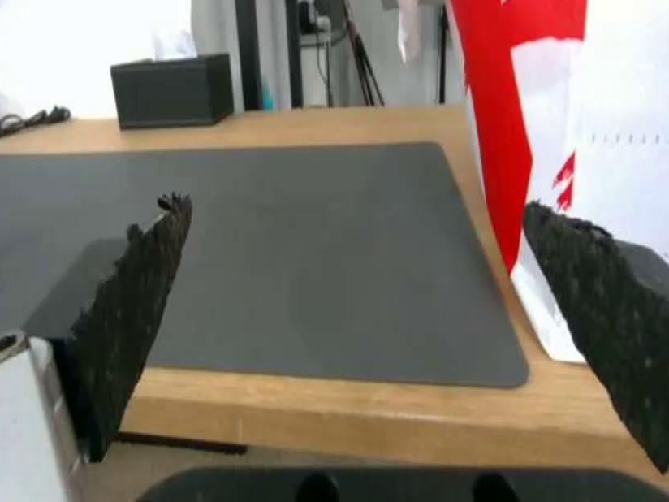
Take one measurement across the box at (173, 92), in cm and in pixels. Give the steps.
Real span ≈ 22.8 cm
Opposite edges: (114, 98), (231, 87)
Span in the image = √((231 - 114)² + (98 - 87)²) = 118 px
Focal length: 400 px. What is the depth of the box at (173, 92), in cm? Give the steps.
Distance = focal length × real span / span in the image = 400 × 22.8 / 118 = 77.3 cm
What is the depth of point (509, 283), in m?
0.294
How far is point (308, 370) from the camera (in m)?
0.243
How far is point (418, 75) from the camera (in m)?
2.959
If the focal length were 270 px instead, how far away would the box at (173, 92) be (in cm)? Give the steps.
Distance = focal length × real span / span in the image = 270 × 22.8 / 118 = 52.2 cm
